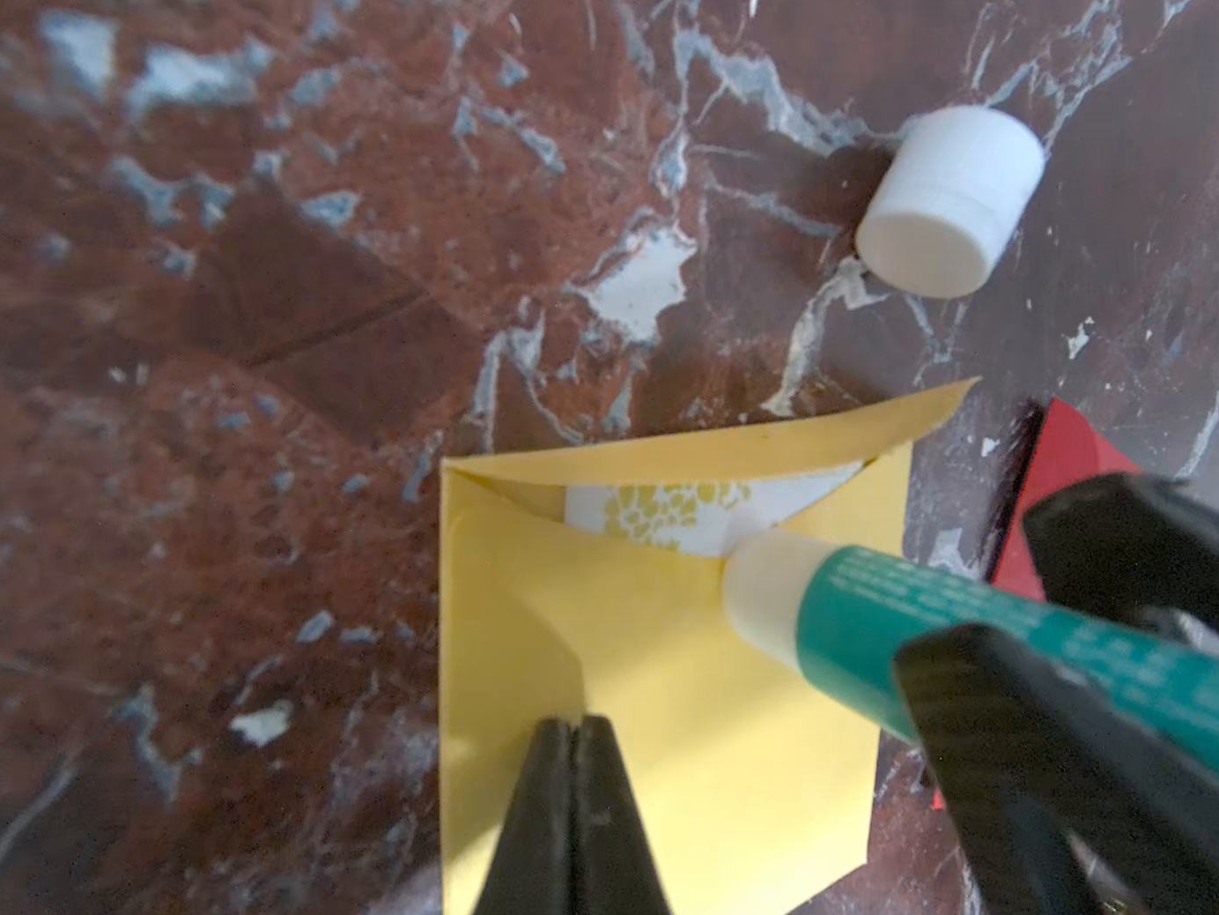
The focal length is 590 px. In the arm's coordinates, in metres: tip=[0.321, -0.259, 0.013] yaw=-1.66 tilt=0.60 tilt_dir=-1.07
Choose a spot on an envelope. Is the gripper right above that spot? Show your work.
Envelope: at (658, 710)
Where the gripper would land: (560, 731)
Gap right in the image ≈ 0.019 m
Gap up in the image ≈ -0.002 m
Image right, in the arm's axes = (cos(yaw), sin(yaw)) = (cos(-1.66), sin(-1.66)) = (-0.089, -0.996)
Image up, in the arm's axes = (-sin(yaw), cos(yaw)) = (0.996, -0.089)
Move = gap right × image right + gap up × image up = 0.019 × (-0.089, -0.996) + (-0.002) × (0.996, -0.089) = (-0.004, -0.019) m
New position = tip + move = (0.321, -0.259) + (-0.004, -0.019) = (0.317, -0.278) m
Length of the move = √((-0.004)² + (-0.019)²) = 0.019 m
Lined up (within 0.02 m)? 0.019 < 0.02, so yes
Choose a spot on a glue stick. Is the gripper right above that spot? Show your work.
Glue stick: at (1141, 682)
Where the gripper would land: (560, 731)
Gap right in the image ≈ 0.035 m
Gap up in the image ≈ 0.029 m
Image right, in the arm's axes = (cos(yaw), sin(yaw)) = (cos(-1.66), sin(-1.66)) = (-0.089, -0.996)
Image up, in the arm's axes = (-sin(yaw), cos(yaw)) = (0.996, -0.089)
Move = gap right × image right + gap up × image up = 0.035 × (-0.089, -0.996) + 0.029 × (0.996, -0.089) = (0.026, -0.037) m
New position = tip + move = (0.321, -0.259) + (0.026, -0.037) = (0.347, -0.296) m
Length of the move = √(0.026² + (-0.037)²) = 0.045 m
Lined up (within 0.02 m)? 0.045 ≥ 0.02, so no
